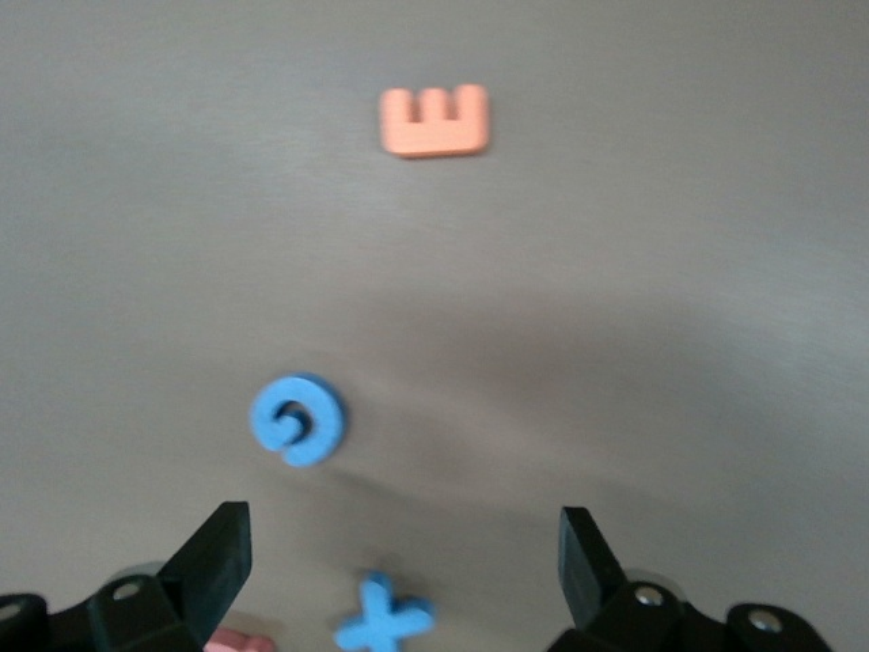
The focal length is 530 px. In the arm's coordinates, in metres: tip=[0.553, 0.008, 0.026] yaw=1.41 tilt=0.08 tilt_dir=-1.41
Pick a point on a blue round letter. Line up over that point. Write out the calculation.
Blue round letter: at (296, 420)
Where the gripper would land: (417, 489)
Offset right in the picture ≈ -0.042 m
Offset up in the picture ≈ 0.029 m
Picture right, in the arm's axes = (cos(yaw), sin(yaw)) = (cos(1.41), sin(1.41)) = (0.160, 0.987)
Picture up, in the arm's axes = (-sin(yaw), cos(yaw)) = (-0.987, 0.160)
Move = offset right * picture right + offset up * picture up = -0.042 * (0.160, 0.987) + 0.029 * (-0.987, 0.160) = (-0.035, -0.037) m
Goal = tip + move = (0.553, 0.008) + (-0.035, -0.037) = (0.518, -0.029) m
Length of the move = sqrt((-0.035)^2 + (-0.037)^2) = 0.051 m
Lined up already (within 0.02 m)? 0.051 >= 0.02, so no
